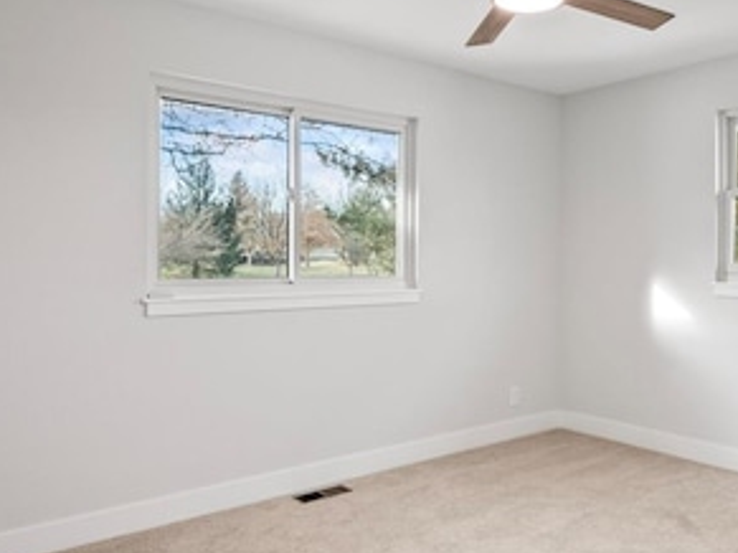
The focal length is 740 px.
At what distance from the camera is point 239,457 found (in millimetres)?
3885

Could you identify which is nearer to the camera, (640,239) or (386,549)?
(386,549)

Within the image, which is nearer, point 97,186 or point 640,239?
point 97,186

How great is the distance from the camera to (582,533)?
322 centimetres

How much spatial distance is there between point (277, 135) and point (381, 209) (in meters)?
0.78

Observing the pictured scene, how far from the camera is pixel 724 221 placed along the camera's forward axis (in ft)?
13.6

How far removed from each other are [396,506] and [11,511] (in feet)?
5.33

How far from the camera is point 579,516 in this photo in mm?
3440

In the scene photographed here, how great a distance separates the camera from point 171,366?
368 centimetres

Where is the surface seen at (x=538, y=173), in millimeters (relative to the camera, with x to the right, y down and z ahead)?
(1217, -725, 5074)

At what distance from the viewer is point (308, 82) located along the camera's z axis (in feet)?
13.3

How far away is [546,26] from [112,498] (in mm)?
3004

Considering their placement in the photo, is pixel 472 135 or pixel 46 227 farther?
pixel 472 135

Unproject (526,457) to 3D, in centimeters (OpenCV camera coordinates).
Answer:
(98, 111, 446)

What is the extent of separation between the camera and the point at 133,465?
3593 millimetres

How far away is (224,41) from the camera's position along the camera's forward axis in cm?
378

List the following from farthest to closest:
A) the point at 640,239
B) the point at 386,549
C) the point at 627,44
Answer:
the point at 640,239 > the point at 627,44 > the point at 386,549

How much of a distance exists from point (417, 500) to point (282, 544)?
0.76m

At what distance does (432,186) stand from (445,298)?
0.70m

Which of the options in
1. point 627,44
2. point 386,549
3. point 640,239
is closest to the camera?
point 386,549

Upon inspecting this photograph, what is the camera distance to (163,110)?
3.74m

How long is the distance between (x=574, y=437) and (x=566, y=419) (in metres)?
0.27

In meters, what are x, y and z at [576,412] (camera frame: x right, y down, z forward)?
(1.49, 0.96, 5.10)
